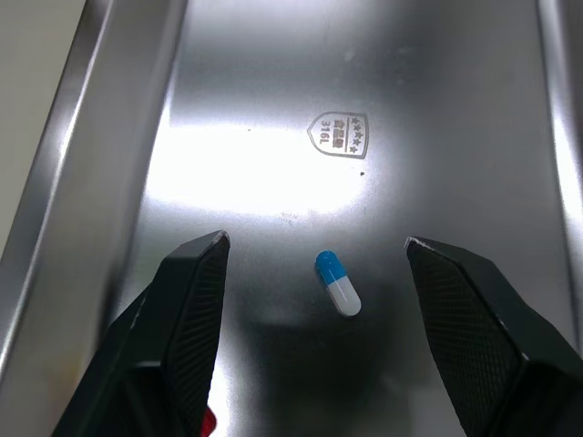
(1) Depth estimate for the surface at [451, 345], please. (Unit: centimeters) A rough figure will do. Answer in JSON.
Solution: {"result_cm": 8}
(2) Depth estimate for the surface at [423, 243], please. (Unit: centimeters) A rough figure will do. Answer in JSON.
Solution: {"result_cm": 9}
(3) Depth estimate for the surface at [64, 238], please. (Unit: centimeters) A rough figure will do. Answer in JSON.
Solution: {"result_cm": 10}
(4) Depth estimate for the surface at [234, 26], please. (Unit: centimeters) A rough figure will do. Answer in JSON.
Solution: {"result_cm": 15}
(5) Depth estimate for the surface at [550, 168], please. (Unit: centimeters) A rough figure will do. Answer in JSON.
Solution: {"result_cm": 14}
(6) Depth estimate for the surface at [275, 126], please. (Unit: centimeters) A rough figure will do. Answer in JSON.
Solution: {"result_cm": 14}
